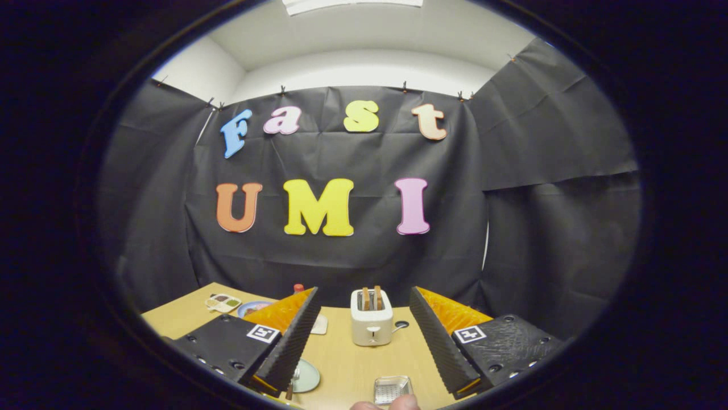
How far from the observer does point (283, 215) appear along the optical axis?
85.3cm

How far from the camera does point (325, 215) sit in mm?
873

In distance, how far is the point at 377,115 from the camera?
877 mm

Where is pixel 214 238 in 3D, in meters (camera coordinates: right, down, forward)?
(-0.928, 0.204, 0.780)

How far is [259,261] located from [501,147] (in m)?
1.351

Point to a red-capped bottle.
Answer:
[298,288]

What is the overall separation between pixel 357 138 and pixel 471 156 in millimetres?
601

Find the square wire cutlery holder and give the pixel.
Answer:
(392, 389)

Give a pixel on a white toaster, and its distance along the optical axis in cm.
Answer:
(371, 323), 41.4 cm

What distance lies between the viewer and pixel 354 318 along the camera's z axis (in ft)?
1.401

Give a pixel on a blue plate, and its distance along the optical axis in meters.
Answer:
(252, 305), 0.566 meters

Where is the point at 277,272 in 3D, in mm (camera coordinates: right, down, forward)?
(-483, 384, 819)

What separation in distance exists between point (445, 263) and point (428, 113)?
0.933 m

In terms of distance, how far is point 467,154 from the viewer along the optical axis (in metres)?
0.812

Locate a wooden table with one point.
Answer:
[347,359]

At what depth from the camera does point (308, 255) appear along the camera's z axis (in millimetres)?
846

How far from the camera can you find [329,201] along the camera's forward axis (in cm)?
87.7

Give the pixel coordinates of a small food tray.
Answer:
[223,302]

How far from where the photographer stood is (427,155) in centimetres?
86.7

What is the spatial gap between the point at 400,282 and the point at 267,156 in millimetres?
1046
